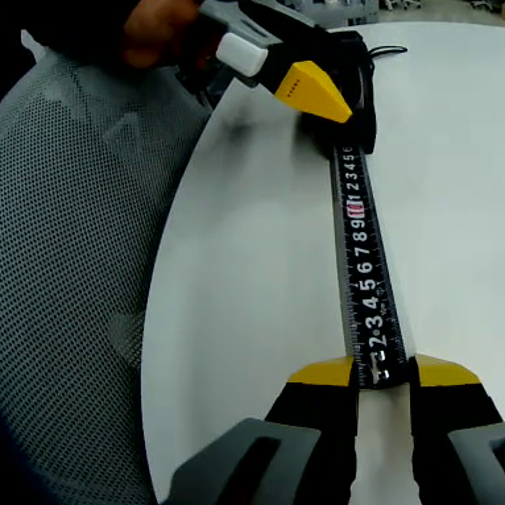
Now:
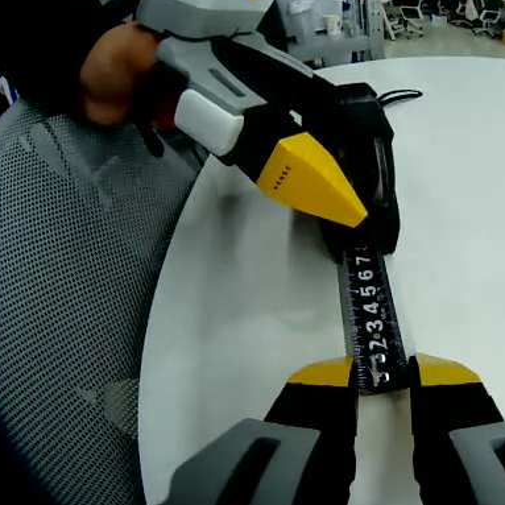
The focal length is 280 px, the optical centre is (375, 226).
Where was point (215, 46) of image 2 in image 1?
[241, 5]
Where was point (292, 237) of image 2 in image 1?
[293, 153]
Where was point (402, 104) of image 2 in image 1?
[389, 58]
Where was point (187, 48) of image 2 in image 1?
[222, 5]
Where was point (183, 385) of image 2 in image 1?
[194, 269]
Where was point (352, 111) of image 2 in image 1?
[343, 47]
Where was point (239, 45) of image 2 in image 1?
[256, 4]
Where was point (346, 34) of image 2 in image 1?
[342, 3]
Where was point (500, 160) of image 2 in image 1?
[470, 100]
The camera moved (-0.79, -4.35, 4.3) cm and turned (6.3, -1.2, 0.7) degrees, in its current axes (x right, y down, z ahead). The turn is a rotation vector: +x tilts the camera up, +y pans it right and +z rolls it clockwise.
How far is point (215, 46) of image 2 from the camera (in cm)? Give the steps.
Same point in image 1: (241, 5)
Lens distortion: too large to triangulate
Depth by eye ≈ 11.9 cm
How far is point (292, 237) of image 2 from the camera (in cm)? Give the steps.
Same point in image 1: (293, 153)
Lens distortion: too large to triangulate
Depth by eye ≈ 18.0 cm
